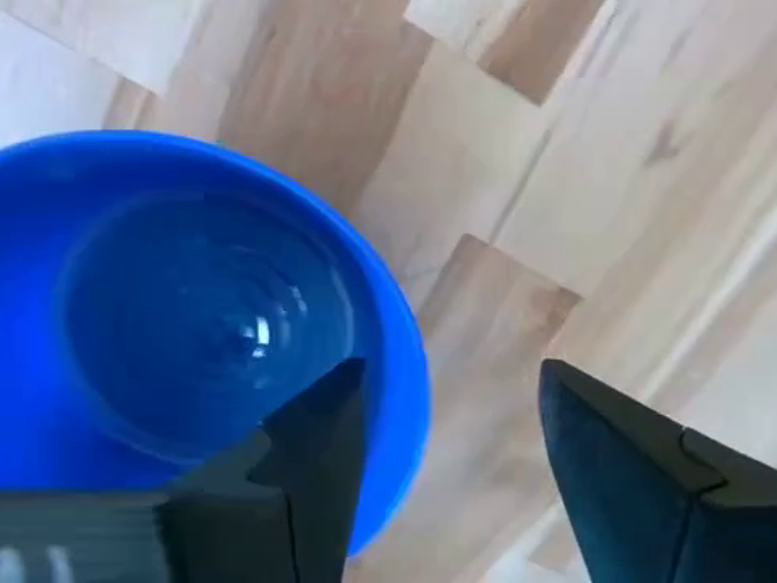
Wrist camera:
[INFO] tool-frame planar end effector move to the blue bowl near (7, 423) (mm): 108 left; 16 down
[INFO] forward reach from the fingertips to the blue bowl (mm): 9
